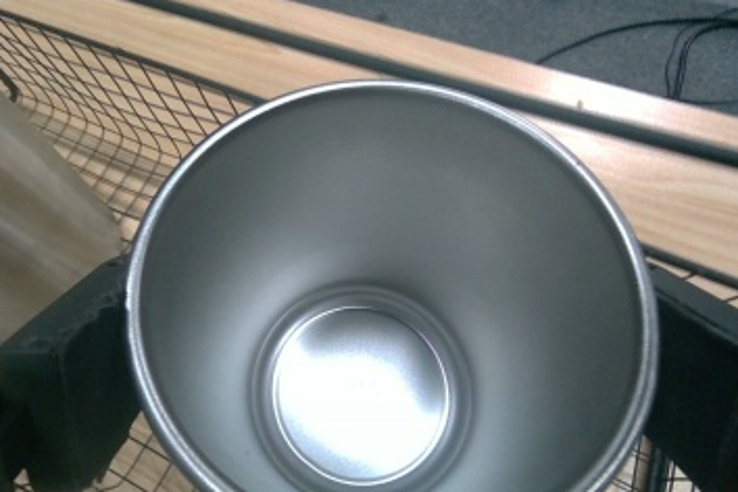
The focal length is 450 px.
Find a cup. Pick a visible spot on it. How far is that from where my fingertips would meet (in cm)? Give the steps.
Where the fingertips would meet: at (368, 267), depth ≈ 11.2 cm
Cup: at (392, 232), depth ≈ 10.1 cm
Forward = object depth - fingertip depth = 10.1 - 11.2 = -1.1 cm
Right of the fingertips ≈ 0.5 cm
Down from the fingertips ≈ -0.9 cm
Distance = √(forward² + right² + down²) = √((-1.1)² + 0.5² + (-0.9)²) = 1.5 cm
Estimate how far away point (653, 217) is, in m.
0.215
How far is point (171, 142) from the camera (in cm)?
25.2
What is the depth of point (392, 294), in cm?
11.6
